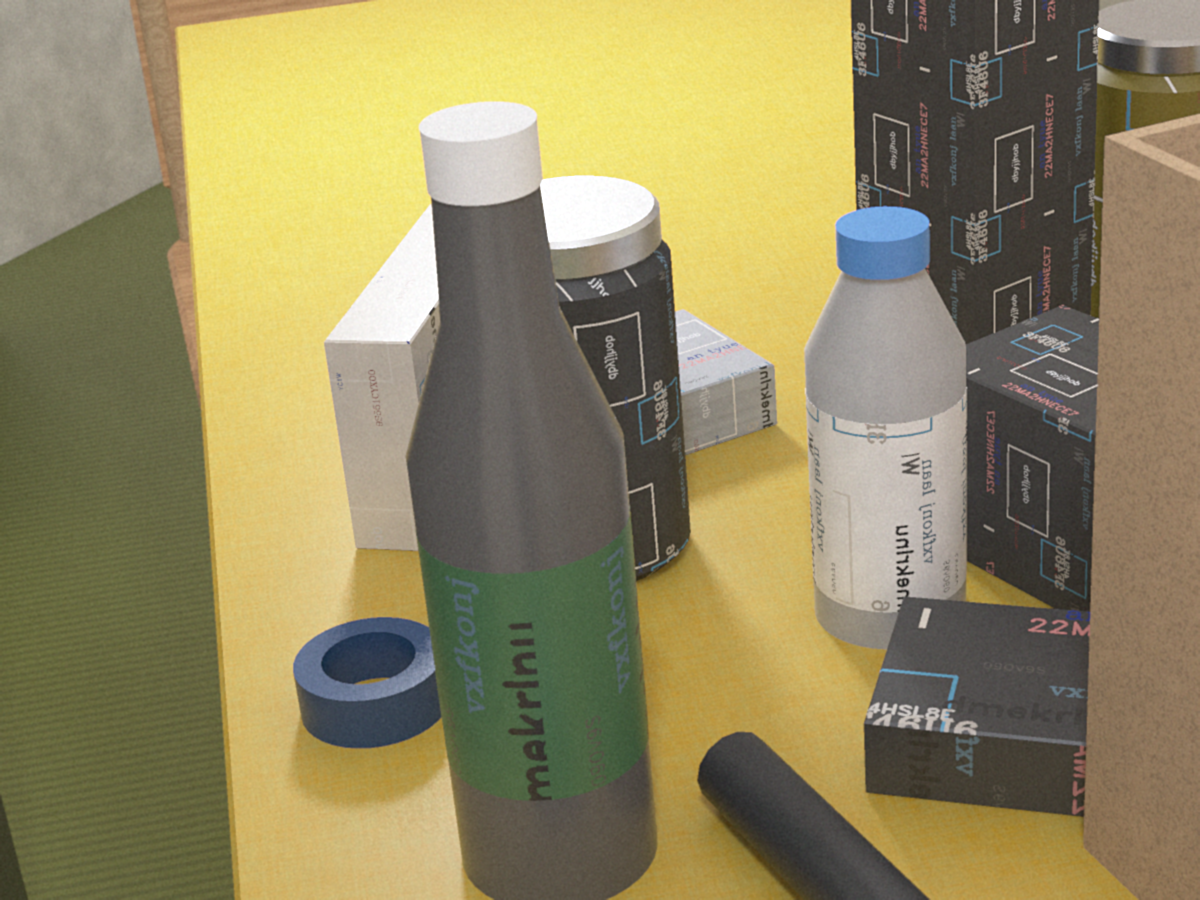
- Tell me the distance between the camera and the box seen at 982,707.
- 64.3 cm, roughly.
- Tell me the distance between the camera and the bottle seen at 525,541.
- 56.0 cm, roughly.
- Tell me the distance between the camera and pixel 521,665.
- 57.8 cm, roughly.
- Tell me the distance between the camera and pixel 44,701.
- 227.2 cm, roughly.
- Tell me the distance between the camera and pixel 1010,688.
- 65.1 cm, roughly.
